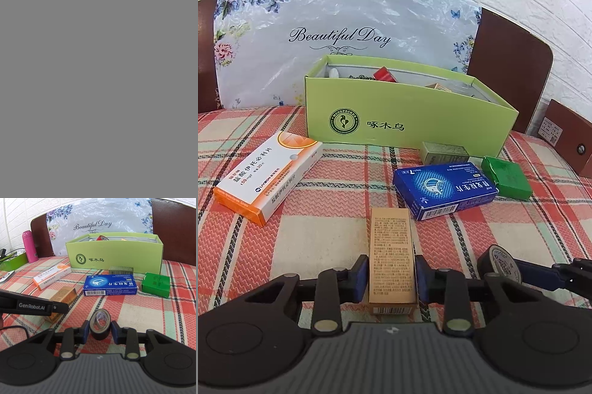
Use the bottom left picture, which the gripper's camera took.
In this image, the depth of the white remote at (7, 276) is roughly 0.387 m.
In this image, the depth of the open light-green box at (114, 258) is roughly 0.281 m.
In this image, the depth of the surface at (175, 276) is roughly 0.255 m.
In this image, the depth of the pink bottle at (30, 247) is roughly 0.504 m.
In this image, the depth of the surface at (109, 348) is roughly 0.140 m.
